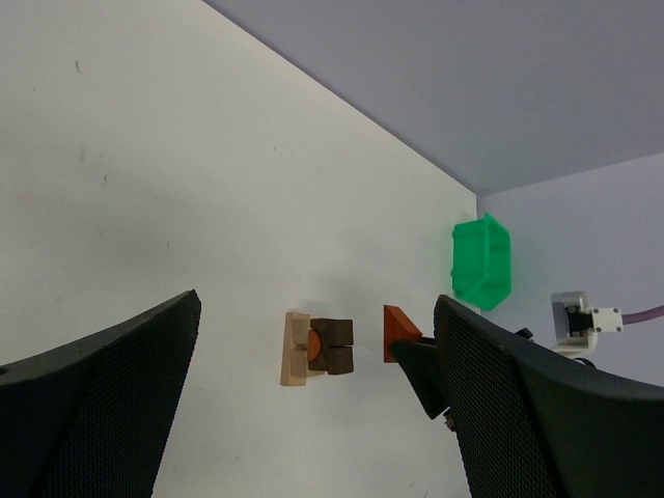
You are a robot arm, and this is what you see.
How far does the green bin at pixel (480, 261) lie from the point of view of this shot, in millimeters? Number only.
808
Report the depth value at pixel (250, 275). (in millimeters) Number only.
492
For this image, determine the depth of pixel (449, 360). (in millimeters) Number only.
127
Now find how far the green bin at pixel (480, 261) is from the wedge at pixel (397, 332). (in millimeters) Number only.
467
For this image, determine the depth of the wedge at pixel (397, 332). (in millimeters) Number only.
408
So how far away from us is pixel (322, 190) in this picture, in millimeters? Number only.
604
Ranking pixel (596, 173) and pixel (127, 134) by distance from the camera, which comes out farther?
pixel (596, 173)
